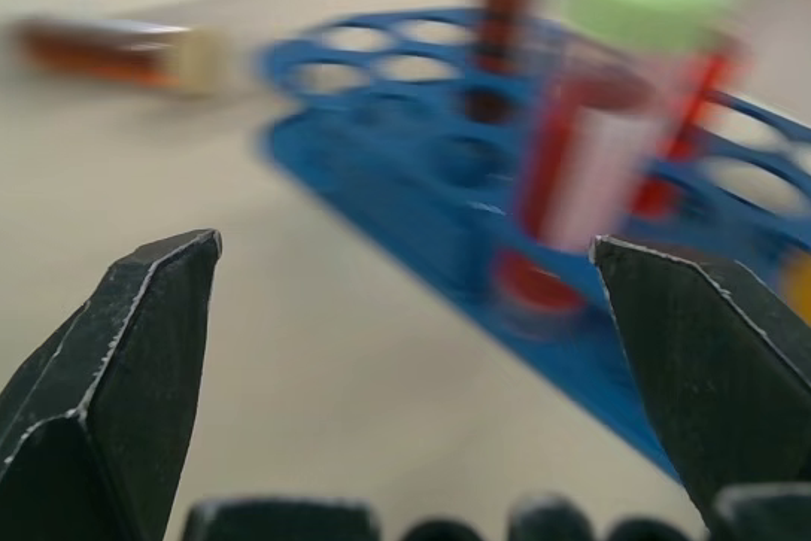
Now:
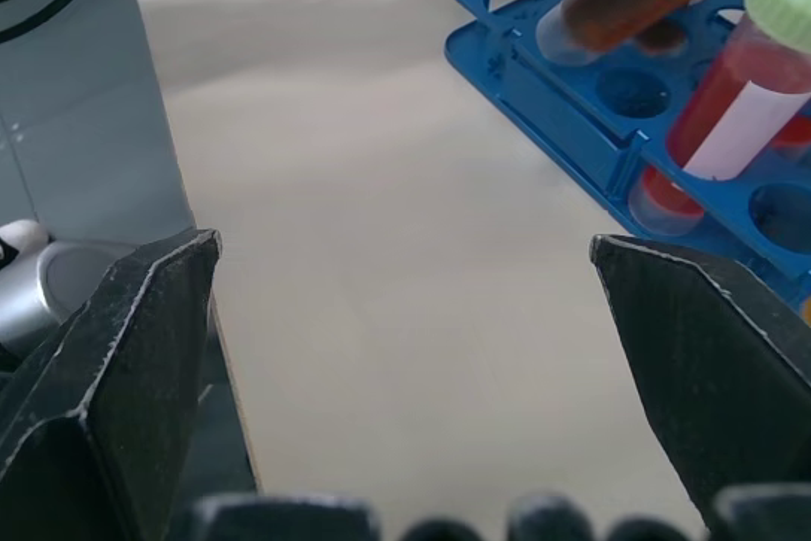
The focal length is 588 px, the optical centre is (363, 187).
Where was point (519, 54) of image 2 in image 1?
[346, 135]
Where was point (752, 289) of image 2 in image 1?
on the gripper
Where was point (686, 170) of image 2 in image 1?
[541, 243]
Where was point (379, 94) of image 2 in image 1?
[192, 202]
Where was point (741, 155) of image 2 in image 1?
[597, 213]
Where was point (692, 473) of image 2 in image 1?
on the gripper
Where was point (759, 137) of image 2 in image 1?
[611, 186]
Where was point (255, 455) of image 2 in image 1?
out of view
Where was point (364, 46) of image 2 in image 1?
[178, 152]
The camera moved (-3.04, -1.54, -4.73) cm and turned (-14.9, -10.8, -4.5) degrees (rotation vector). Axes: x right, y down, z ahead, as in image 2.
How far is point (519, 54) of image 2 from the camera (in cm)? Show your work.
In image 1: (346, 135)
Lens distortion: small
Without the rotation = (346, 135) rotated by (14.9, 10.8, 4.5) degrees = (471, -25)
Shift in y = -25 - 54 = -79 px
Pixels from centre = -25 - 187 = -212 px
Depth = (focal length * move down - pixels from centre * move ahead) / shift = (588 * (-1.54) - (-212) * (-4.73)) / (-79) = (-905.52 - 1002.76) / (-79) = -1908.28 / (-79) = 24.2 cm
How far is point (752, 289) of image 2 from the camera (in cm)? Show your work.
In image 1: it moves with the camera, so can't triangulate
Depth by eye ~ 6.9 cm
